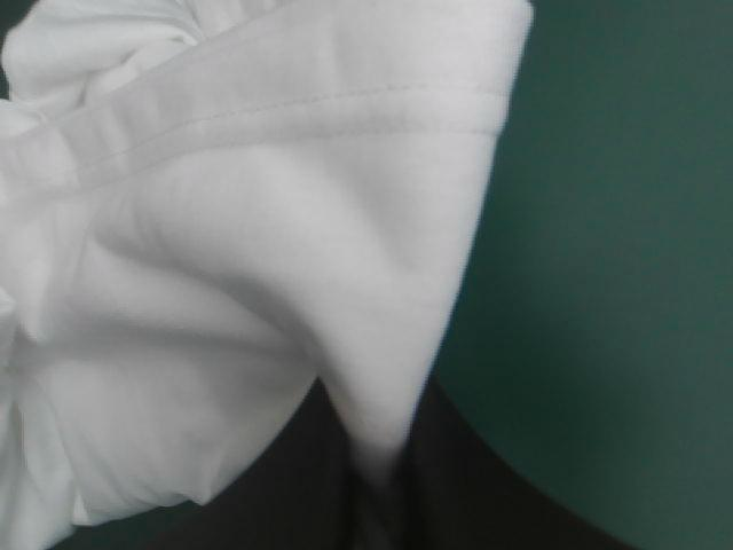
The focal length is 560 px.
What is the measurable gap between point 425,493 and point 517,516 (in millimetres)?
12

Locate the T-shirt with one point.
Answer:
[252, 251]

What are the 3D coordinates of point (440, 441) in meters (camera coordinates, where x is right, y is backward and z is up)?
(0.011, -0.084, -0.029)

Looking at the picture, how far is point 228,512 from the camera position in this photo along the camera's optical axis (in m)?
0.066

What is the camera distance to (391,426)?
0.096 meters

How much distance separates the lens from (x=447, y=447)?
0.083 meters

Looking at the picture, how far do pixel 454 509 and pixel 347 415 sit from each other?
2.8cm

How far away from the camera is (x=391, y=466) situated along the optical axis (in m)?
0.098

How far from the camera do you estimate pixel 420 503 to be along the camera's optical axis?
72mm

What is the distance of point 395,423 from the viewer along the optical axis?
9.7cm

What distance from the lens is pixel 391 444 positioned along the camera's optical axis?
97 mm

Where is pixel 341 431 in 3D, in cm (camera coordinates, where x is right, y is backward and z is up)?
(-0.4, -8.8, -2.9)

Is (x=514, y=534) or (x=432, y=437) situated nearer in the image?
(x=514, y=534)

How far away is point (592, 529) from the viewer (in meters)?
0.063
